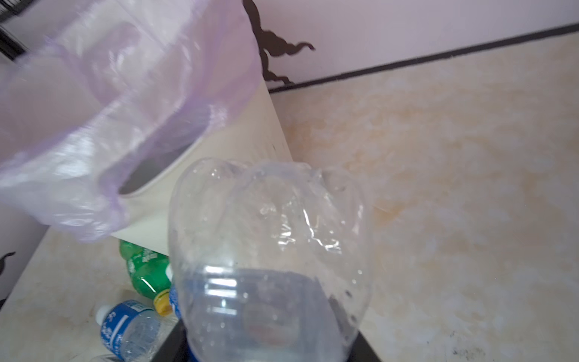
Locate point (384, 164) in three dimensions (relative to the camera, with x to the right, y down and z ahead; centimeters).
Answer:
(13.9, -2.5, 39.6)

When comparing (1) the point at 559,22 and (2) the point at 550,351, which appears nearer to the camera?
(2) the point at 550,351

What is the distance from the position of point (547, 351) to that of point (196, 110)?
36.1 centimetres

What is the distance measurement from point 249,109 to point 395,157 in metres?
0.27

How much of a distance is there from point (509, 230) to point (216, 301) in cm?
35.5

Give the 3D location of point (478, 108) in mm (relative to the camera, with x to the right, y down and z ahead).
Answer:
(273, -101, 395)

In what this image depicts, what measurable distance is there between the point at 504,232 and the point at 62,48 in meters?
0.55

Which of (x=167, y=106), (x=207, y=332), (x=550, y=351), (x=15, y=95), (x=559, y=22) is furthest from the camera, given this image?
(x=559, y=22)

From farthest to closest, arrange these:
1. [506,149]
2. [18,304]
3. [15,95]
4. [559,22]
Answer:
[18,304], [559,22], [506,149], [15,95]

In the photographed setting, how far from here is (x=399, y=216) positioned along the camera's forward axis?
1.160 feet

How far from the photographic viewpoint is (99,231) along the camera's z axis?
154mm

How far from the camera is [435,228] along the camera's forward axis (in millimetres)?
334

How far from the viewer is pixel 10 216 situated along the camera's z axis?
21.87 inches

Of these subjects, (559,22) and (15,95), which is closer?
(15,95)

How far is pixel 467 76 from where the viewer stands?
428mm

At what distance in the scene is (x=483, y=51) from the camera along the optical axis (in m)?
0.44

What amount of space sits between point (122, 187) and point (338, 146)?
1.122ft

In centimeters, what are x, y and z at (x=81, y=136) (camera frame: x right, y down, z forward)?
(-11.0, -2.2, 12.1)

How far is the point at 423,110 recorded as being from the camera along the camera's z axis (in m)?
0.42

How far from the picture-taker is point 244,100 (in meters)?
0.20

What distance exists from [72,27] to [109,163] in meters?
0.26

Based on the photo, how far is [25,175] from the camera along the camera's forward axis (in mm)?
122
